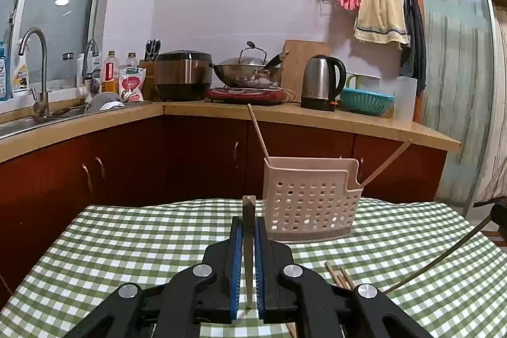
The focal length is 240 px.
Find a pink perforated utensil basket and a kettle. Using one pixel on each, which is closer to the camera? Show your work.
Pink perforated utensil basket: pixel (311, 197), depth: about 39.0 cm
Kettle: pixel (320, 89), depth: about 89.3 cm
Comparison: 39.0 < 89.3
Closer to the camera: pink perforated utensil basket
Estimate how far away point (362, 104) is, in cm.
94.2
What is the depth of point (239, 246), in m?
0.101
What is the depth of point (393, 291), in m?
0.287
